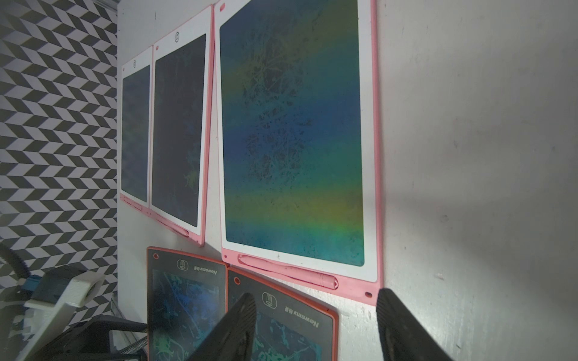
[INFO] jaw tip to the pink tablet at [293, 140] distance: 12.0 centimetres
